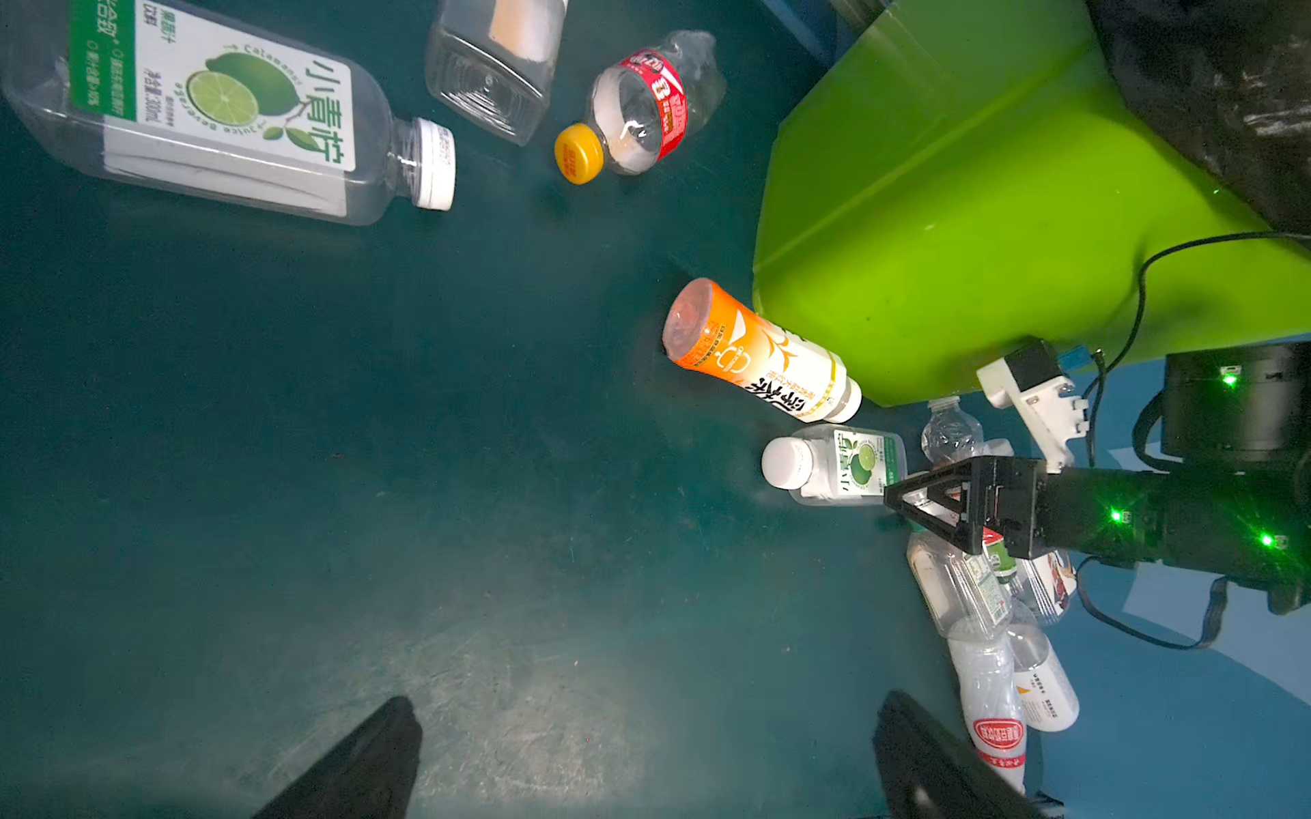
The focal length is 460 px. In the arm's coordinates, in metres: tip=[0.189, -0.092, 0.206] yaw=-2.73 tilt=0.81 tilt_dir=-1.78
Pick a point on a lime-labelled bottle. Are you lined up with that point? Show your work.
Lime-labelled bottle: pixel (166, 97)
Where the gripper would land, going straight down: (460, 594)
Offset right in the picture ≈ -0.130 m
Offset up in the picture ≈ 0.197 m
Picture right, in the arm's axes = (cos(yaw), sin(yaw)) = (cos(-2.73), sin(-2.73)) = (-0.916, -0.400)
Picture up, in the arm's axes = (-sin(yaw), cos(yaw)) = (0.400, -0.916)
Move = offset right × picture right + offset up × picture up = -0.130 × (-0.916, -0.400) + 0.197 × (0.400, -0.916) = (0.198, -0.128) m
New position = tip + move = (0.189, -0.092) + (0.198, -0.128) = (0.387, -0.220) m
Distance to move = √(0.198² + (-0.128)²) = 0.236 m
Lined up (within 0.02 m)? 0.236 ≥ 0.02, so no
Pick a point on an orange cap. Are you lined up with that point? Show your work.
Orange cap: pixel (580, 157)
Where the gripper would land, going straight down: (460, 594)
Offset right in the picture ≈ 0.051 m
Offset up in the picture ≈ 0.251 m
Picture right, in the arm's axes = (cos(yaw), sin(yaw)) = (cos(-2.73), sin(-2.73)) = (-0.916, -0.400)
Picture up, in the arm's axes = (-sin(yaw), cos(yaw)) = (0.400, -0.916)
Move = offset right × picture right + offset up × picture up = 0.051 × (-0.916, -0.400) + 0.251 × (0.400, -0.916) = (0.054, -0.250) m
New position = tip + move = (0.189, -0.092) + (0.054, -0.250) = (0.243, -0.342) m
Distance to move = √(0.054² + (-0.250)²) = 0.256 m
Lined up (within 0.02 m)? 0.256 ≥ 0.02, so no
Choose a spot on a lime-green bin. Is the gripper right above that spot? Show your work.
Lime-green bin: pixel (976, 194)
Where the gripper would land, going straight down: (460, 594)
Offset right in the picture ≈ 0.236 m
Offset up in the picture ≈ 0.209 m
Picture right, in the arm's axes = (cos(yaw), sin(yaw)) = (cos(-2.73), sin(-2.73)) = (-0.916, -0.400)
Picture up, in the arm's axes = (-sin(yaw), cos(yaw)) = (0.400, -0.916)
Move = offset right × picture right + offset up × picture up = 0.236 × (-0.916, -0.400) + 0.209 × (0.400, -0.916) = (-0.133, -0.286) m
New position = tip + move = (0.189, -0.092) + (-0.133, -0.286) = (0.056, -0.378) m
Distance to move = √((-0.133)² + (-0.286)²) = 0.315 m
Lined up (within 0.02 m)? 0.315 ≥ 0.02, so no
